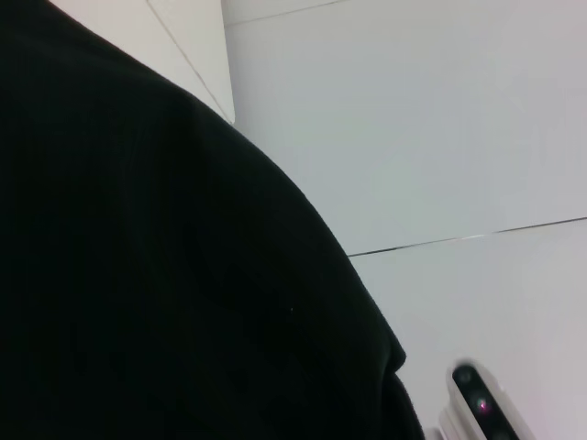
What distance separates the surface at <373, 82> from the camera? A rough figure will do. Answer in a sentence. From the viewpoint of this photo, the surface at <373, 82> is 71 cm away.
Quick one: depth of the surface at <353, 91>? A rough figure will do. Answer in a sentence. The surface at <353, 91> appears at a camera distance of 71 cm.
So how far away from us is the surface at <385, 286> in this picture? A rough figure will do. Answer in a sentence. The estimated depth of the surface at <385, 286> from the camera is 67 cm.
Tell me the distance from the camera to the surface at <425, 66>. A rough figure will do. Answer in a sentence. Seen from the camera, the surface at <425, 66> lies at a depth of 70 cm.
